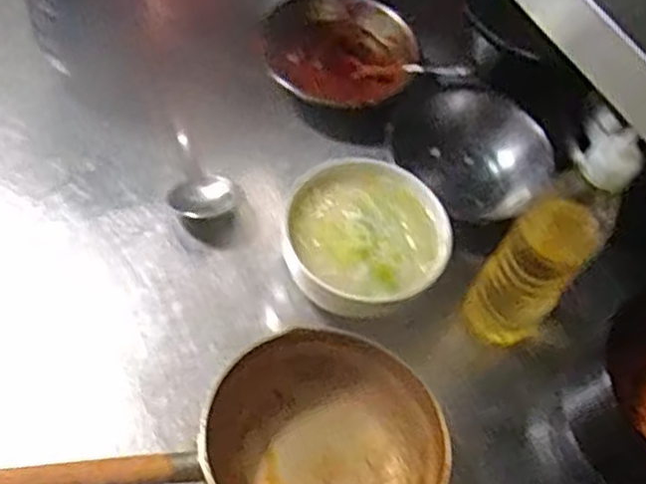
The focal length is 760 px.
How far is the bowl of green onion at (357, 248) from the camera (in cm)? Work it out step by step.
Edge pixels: (281, 238), (453, 238)
Real size ≈ 15.6 cm
Size in pixels = 453 - 281 = 172 px
Depth = focal length * real size / size in pixels = 760 * 15.6 / 172 = 68.9 cm
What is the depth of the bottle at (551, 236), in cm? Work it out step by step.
Edge pixels: (635, 134), (475, 341)
Real size ≈ 21.0 cm
Size in pixels = sqrt((635 - 475)^2 + (341 - 134)^2) = 262 px
Depth = focal length * real size / size in pixels = 760 * 21.0 / 262 = 60.9 cm
